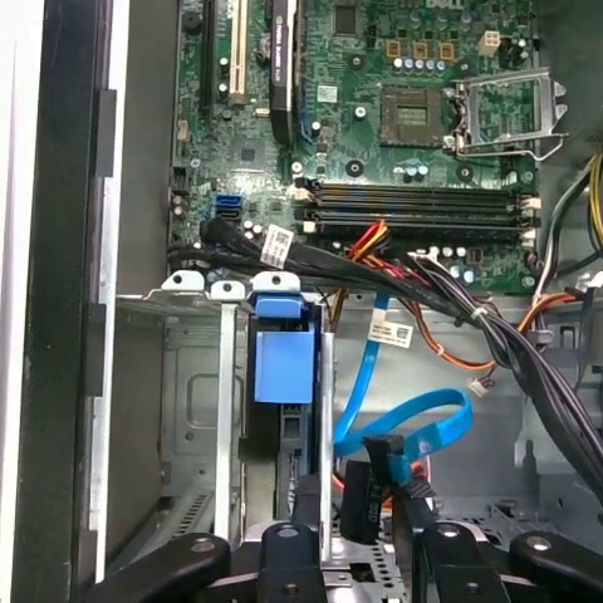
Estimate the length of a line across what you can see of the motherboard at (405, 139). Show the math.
Real size ≈ 23.6 cm
Opposite edges: (175, 126), (531, 147)
Apparent size = √((531 - 175)² + (147 - 126)²) = 357 px
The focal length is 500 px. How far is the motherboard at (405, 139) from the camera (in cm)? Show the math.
Distance = focal length × real size / apparent size = 500 × 23.6 / 357 = 33.1 cm
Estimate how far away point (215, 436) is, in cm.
32.9
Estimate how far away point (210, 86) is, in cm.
32.2
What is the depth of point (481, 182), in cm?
33.9
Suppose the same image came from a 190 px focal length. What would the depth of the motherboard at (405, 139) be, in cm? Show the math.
Distance = focal length × real size / apparent size = 190 × 23.6 / 357 = 12.6 cm
